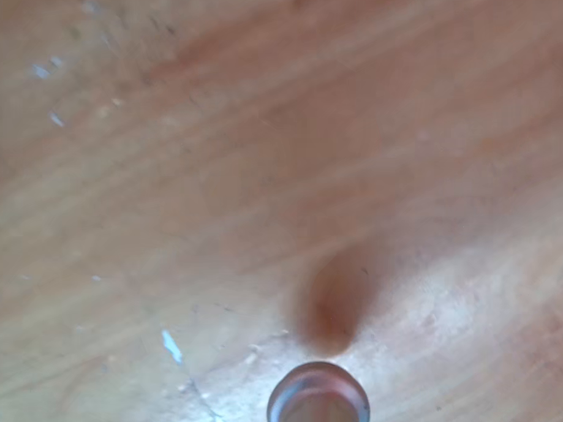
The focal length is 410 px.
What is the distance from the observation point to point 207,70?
0.138m

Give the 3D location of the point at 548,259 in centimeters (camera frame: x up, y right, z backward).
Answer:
(-1.5, 9.1, -13.1)

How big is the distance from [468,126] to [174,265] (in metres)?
0.108

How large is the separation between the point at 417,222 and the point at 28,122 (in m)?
0.133

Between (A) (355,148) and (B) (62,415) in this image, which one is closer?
(A) (355,148)

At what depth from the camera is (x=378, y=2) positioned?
128 mm

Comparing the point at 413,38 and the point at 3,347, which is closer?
the point at 413,38

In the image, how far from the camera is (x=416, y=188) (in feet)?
0.439

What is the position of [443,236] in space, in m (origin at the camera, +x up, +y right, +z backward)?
(-0.008, 0.055, -0.135)

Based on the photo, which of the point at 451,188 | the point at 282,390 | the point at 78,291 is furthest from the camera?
the point at 78,291

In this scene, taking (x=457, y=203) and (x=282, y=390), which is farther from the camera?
(x=457, y=203)

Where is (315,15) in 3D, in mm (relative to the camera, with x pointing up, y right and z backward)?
(56, 11, -131)

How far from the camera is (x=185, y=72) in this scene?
139mm

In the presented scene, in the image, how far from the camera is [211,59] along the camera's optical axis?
13.7 centimetres

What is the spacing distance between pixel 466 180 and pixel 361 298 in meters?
0.051

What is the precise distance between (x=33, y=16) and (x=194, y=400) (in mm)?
131

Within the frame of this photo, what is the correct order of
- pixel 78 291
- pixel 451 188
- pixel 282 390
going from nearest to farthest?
pixel 282 390, pixel 451 188, pixel 78 291

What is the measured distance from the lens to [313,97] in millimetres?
134

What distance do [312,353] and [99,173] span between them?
9.4 cm

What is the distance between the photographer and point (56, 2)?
0.141 meters

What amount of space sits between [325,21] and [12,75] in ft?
0.336

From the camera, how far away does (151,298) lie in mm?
152

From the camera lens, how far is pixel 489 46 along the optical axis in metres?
0.125
